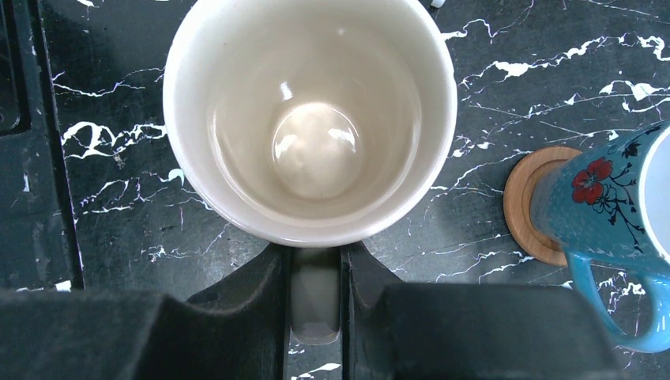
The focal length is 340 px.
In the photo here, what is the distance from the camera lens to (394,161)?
13.5cm

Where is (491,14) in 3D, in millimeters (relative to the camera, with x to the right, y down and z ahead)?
(126, -144, 273)

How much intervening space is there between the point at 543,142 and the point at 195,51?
26.1 cm

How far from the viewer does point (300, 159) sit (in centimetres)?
15.9

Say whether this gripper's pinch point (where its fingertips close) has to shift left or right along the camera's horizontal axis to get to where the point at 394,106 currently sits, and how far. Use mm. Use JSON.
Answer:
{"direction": "right", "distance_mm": 31}

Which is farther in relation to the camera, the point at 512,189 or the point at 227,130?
the point at 512,189

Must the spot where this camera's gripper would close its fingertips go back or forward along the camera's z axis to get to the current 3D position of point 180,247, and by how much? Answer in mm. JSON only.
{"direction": "forward", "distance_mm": 91}

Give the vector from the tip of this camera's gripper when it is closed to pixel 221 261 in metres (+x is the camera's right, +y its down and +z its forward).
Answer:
(-0.073, 0.030, 0.092)

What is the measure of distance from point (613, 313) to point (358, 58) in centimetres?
27.7

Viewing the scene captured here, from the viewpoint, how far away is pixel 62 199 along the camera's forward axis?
9.45 inches

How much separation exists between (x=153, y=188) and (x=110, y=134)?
5.1 centimetres

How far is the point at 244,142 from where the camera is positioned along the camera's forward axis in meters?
0.138

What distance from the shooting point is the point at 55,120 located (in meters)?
0.244

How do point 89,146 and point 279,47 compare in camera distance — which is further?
point 89,146

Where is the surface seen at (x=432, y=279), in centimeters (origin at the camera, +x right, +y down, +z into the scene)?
(7.1, 6.3, 25.0)

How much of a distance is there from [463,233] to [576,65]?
0.167m

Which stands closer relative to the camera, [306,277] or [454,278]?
[306,277]

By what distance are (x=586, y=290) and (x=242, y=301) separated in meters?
0.235

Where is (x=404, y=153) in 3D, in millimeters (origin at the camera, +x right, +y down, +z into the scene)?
(26, -15, 128)

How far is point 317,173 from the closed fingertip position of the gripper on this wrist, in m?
0.028

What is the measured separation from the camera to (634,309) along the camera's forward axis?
0.258 meters

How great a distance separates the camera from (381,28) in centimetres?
12.0

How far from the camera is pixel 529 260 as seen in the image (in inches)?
10.10

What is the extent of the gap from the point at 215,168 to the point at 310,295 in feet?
0.181

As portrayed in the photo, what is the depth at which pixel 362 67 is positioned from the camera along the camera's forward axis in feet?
0.448
